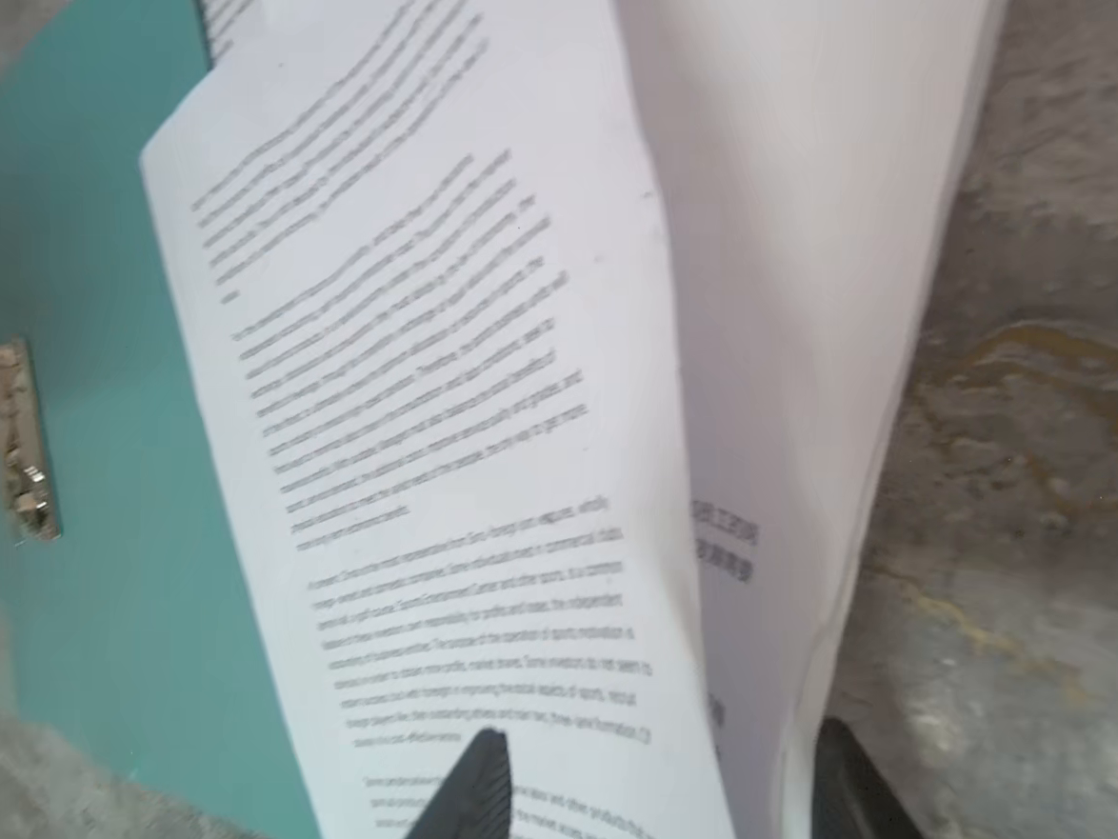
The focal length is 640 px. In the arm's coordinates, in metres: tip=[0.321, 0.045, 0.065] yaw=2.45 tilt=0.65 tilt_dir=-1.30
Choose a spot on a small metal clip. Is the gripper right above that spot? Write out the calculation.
Small metal clip: at (19, 441)
Where the gripper would land: (771, 617)
Gap right in the image ≈ -0.400 m
Gap up in the image ≈ 0.003 m
Image right, in the arm's axes = (cos(yaw), sin(yaw)) = (cos(2.45), sin(2.45)) = (-0.770, 0.638)
Image up, in the arm's axes = (-sin(yaw), cos(yaw)) = (-0.638, -0.770)
Move = gap right · image right + gap up · image up = -0.400 · (-0.770, 0.638) + 0.003 · (-0.638, -0.770) = (0.306, -0.258) m
Target = tip + move = (0.321, 0.045) + (0.306, -0.258) = (0.627, -0.213) m
Length of the move = √(0.306² + (-0.258)²) = 0.400 m
Lined up (within 0.02 m)? 0.400 ≥ 0.02, so no
